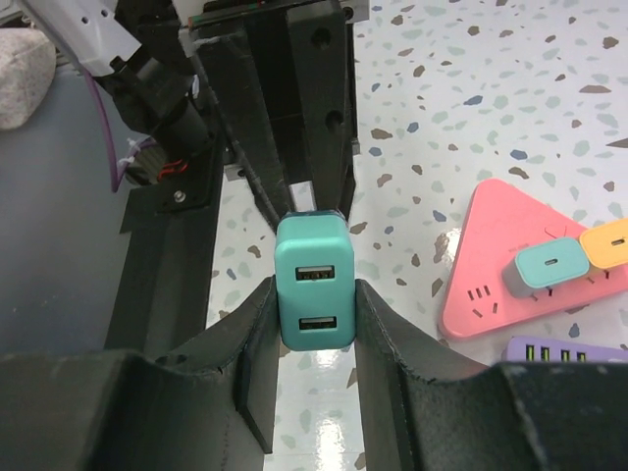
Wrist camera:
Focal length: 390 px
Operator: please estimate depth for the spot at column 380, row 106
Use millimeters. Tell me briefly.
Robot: Maybe 460mm.
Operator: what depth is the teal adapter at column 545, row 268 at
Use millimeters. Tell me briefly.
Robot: 249mm from the camera.
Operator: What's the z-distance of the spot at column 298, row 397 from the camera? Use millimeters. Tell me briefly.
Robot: 77mm or so.
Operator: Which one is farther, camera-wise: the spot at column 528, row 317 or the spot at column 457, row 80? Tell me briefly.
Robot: I think the spot at column 457, row 80.
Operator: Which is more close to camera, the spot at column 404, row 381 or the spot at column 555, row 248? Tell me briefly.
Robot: The spot at column 404, row 381, it seems.
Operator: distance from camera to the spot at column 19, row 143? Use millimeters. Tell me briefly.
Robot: 616mm, roughly.
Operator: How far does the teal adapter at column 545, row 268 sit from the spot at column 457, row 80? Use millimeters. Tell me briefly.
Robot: Somewhere around 286mm.
